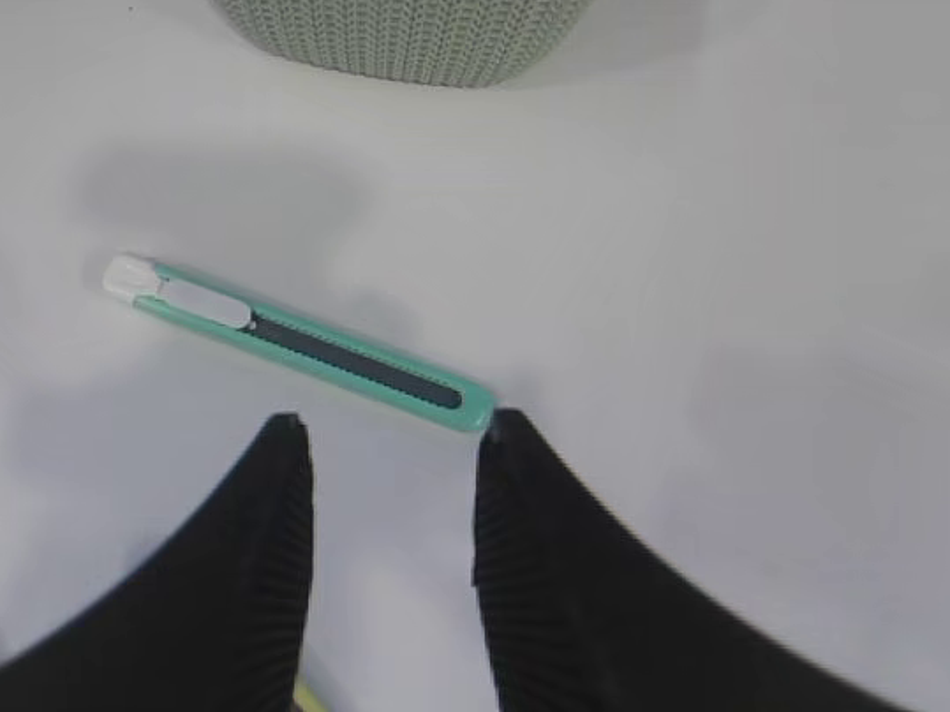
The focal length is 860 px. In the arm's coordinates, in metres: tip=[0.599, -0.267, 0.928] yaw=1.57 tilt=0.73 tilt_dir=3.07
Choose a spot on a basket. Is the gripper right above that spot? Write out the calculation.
Basket: pixel (321, 6)
Spot straight below the gripper: (352, 487)
Offset right in the image ≈ -0.011 m
Offset up in the image ≈ 0.144 m
Image right, in the arm's axes = (cos(yaw), sin(yaw)) = (cos(1.57), sin(1.57)) = (0.001, 1.000)
Image up, in the arm's axes = (-sin(yaw), cos(yaw)) = (-1.000, 0.001)
Move = offset right × image right + offset up × image up = -0.011 × (0.001, 1.000) + 0.144 × (-1.000, 0.001) = (-0.144, -0.011) m
New position = tip + move = (0.599, -0.267) + (-0.144, -0.011) = (0.455, -0.278) m
Length of the move = √((-0.144)² + (-0.011)²) = 0.144 m
Lined up (within 0.02 m)? 0.144 ≥ 0.02, so no
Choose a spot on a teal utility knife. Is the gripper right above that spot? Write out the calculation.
Teal utility knife: pixel (185, 298)
Spot straight below the gripper: (352, 487)
Offset right in the image ≈ -0.052 m
Offset up in the image ≈ 0.058 m
Image right, in the arm's axes = (cos(yaw), sin(yaw)) = (cos(1.57), sin(1.57)) = (0.001, 1.000)
Image up, in the arm's axes = (-sin(yaw), cos(yaw)) = (-1.000, 0.001)
Move = offset right × image right + offset up × image up = -0.052 × (0.001, 1.000) + 0.058 × (-1.000, 0.001) = (-0.058, -0.052) m
New position = tip + move = (0.599, -0.267) + (-0.058, -0.052) = (0.541, -0.319) m
Length of the move = √((-0.058)² + (-0.052)²) = 0.078 m
Lined up (within 0.02 m)? 0.078 ≥ 0.02, so no
